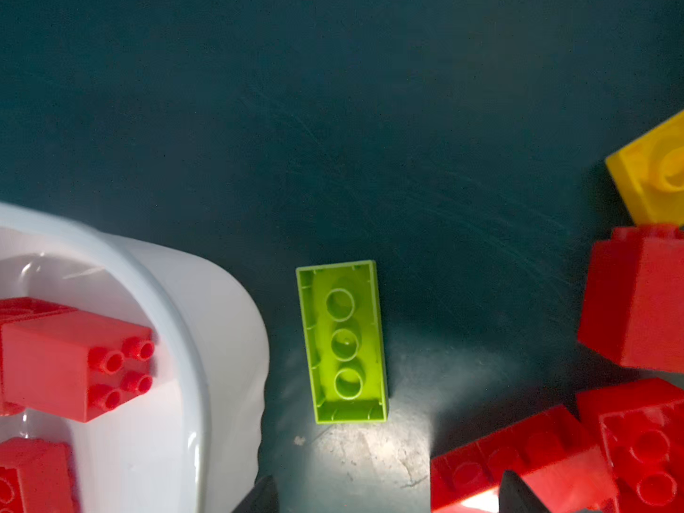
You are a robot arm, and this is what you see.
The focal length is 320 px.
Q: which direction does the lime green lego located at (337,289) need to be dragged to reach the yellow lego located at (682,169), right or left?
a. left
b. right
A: b.
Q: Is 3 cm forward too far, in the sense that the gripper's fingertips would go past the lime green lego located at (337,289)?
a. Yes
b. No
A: b.
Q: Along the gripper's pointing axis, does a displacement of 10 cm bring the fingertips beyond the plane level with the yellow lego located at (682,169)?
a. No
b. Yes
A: b.
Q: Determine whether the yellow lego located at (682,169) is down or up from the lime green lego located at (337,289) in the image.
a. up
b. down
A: a.
